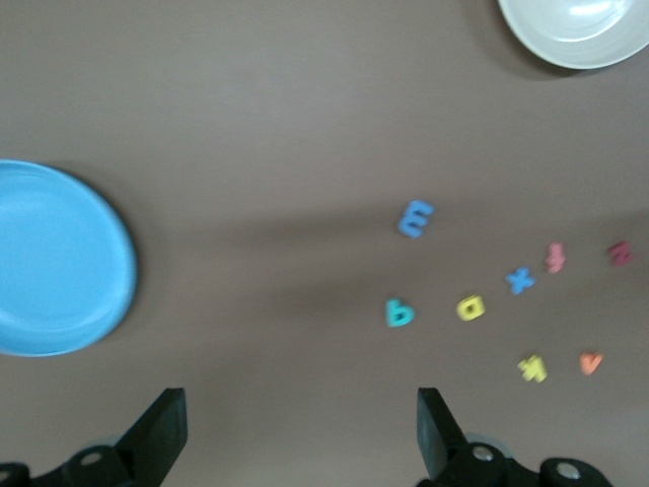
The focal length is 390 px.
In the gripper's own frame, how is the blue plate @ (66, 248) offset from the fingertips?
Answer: left 25.4cm, up 4.2cm, forward 23.4cm
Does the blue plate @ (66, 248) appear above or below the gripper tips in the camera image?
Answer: above
